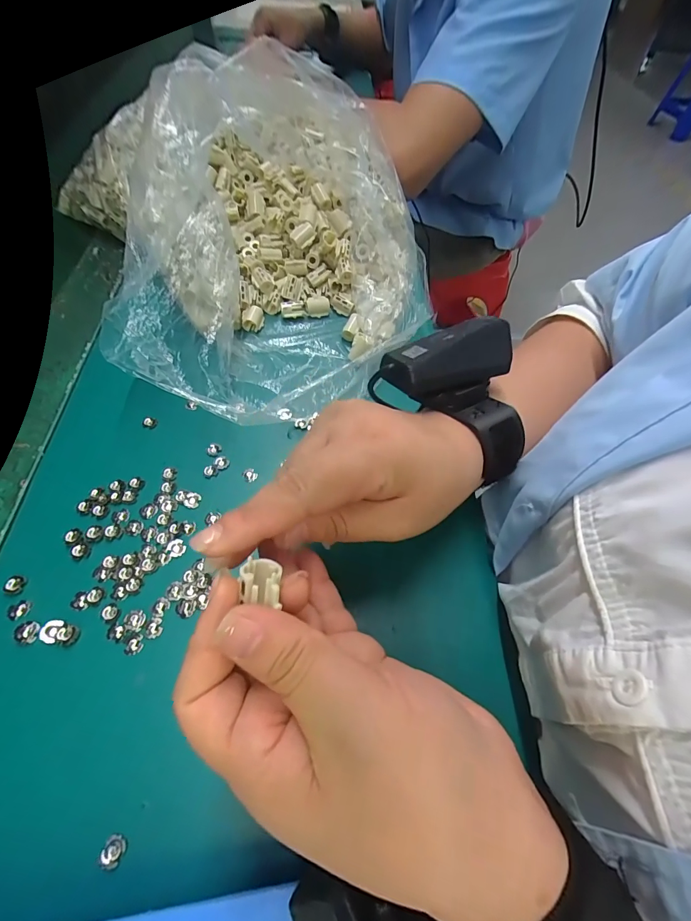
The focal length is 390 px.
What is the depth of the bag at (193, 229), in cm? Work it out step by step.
Opposite edges: (265, 39), (265, 422)
Physical size ~ 31.6 cm
Apparent size = 422 - 39 = 383 px
Depth = focal length * physical size / apparent size = 390 * 31.6 / 383 = 32.2 cm
